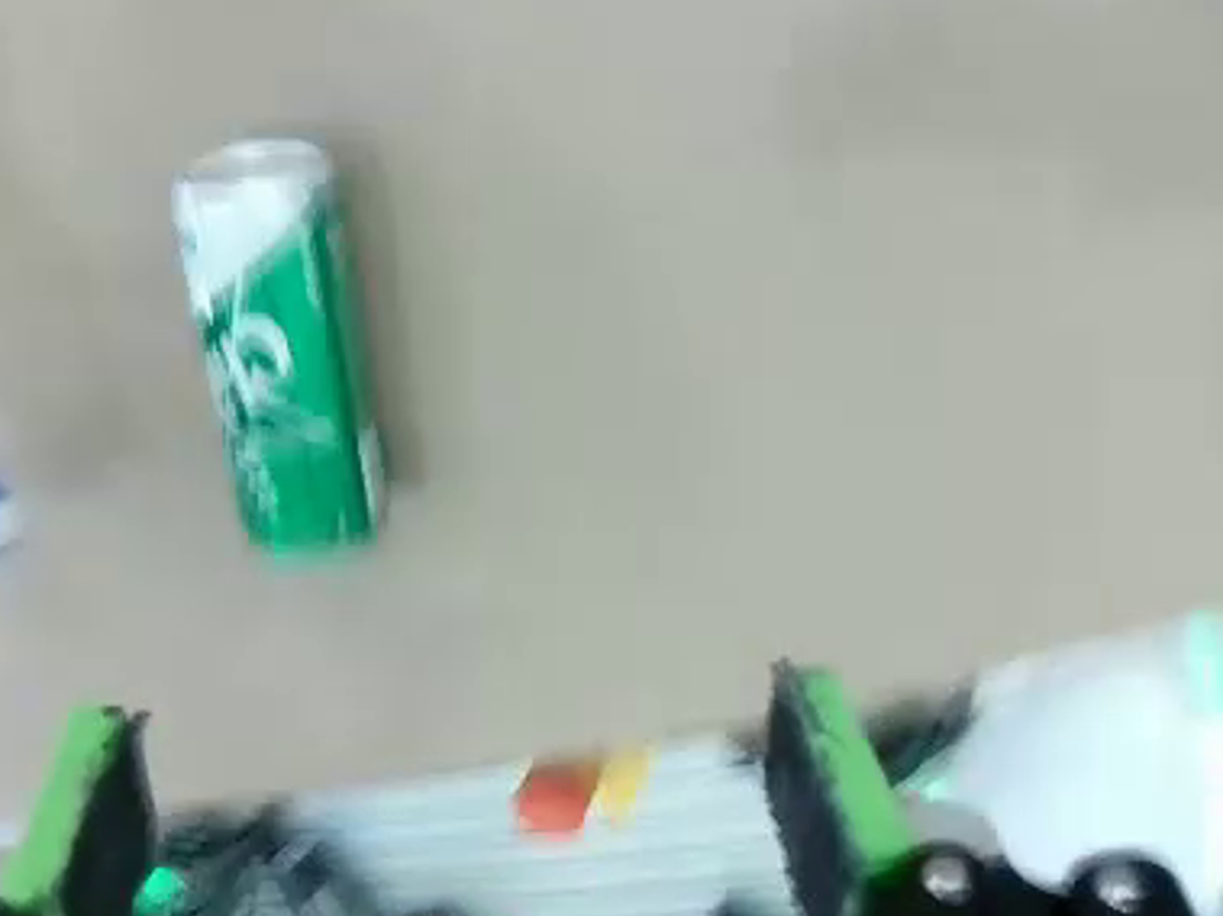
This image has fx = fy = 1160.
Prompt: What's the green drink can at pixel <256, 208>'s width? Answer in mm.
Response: 49 mm

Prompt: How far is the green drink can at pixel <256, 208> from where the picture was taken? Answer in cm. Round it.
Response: 33 cm

